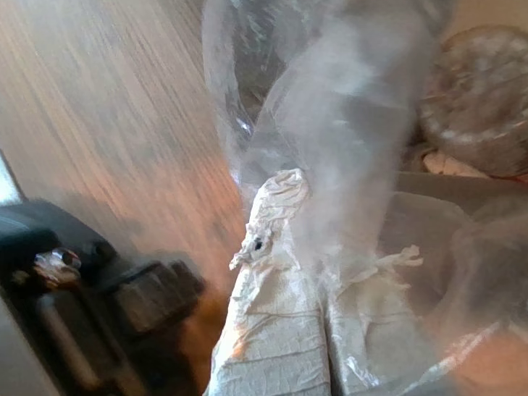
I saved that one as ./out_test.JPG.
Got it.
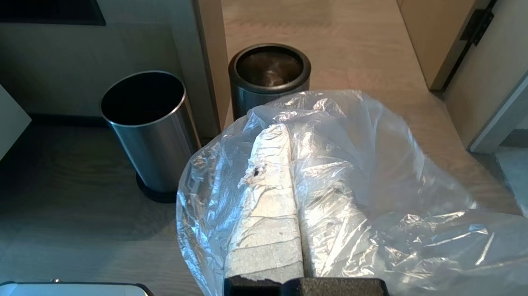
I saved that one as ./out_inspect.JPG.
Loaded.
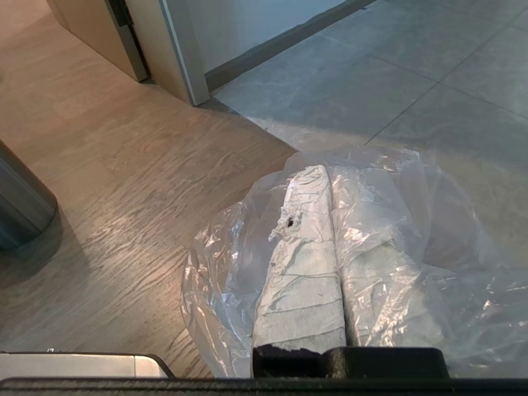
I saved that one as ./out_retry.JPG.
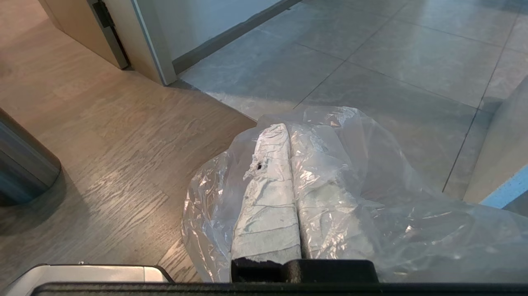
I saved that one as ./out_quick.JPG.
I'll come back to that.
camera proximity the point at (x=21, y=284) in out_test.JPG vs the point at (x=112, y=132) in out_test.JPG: the point at (x=21, y=284) in out_test.JPG
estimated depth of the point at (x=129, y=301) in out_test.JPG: 49.8 cm
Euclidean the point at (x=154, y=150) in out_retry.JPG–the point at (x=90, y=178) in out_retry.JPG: 20.2 cm
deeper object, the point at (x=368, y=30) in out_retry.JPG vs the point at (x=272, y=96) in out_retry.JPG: the point at (x=368, y=30) in out_retry.JPG
